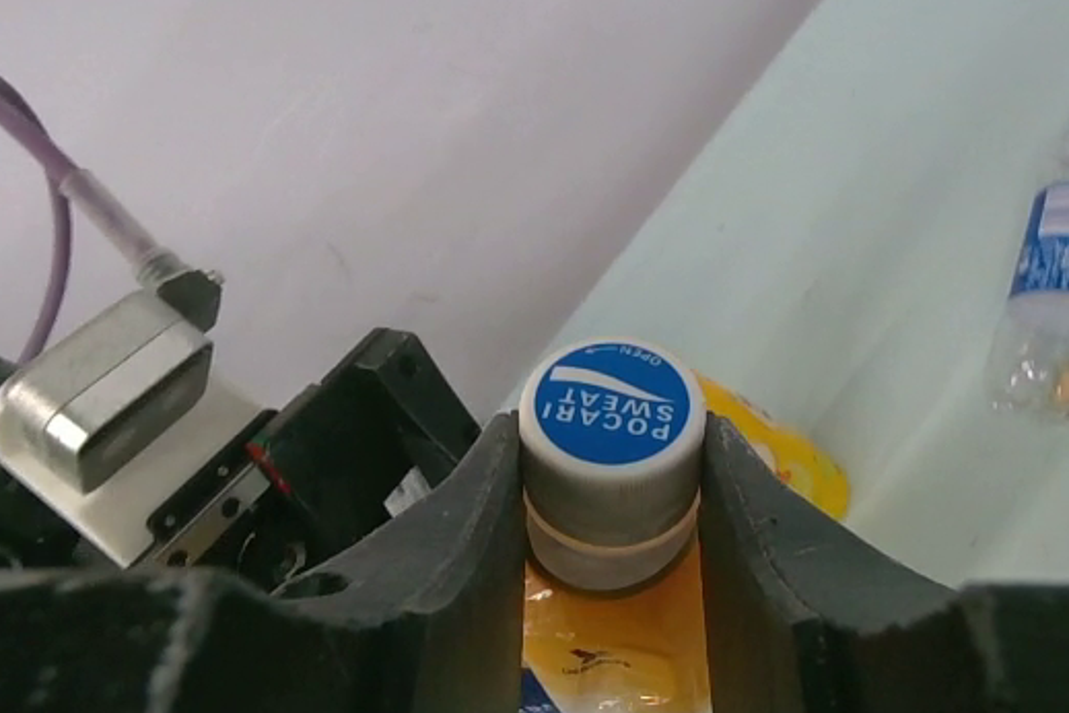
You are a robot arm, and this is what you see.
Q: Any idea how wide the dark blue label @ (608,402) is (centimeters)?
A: about 2.4 centimeters
